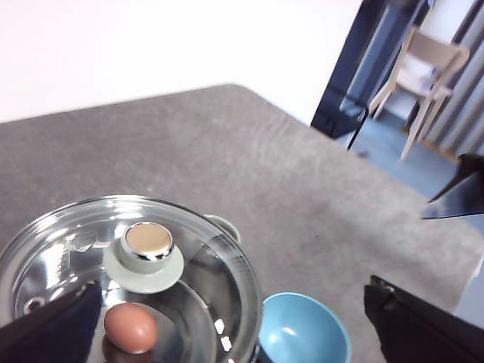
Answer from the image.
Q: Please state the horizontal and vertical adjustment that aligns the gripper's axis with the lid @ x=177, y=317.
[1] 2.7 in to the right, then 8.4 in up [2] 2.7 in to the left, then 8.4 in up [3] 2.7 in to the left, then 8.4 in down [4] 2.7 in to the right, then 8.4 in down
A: [3]
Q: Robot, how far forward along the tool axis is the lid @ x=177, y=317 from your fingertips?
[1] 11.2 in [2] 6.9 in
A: [1]
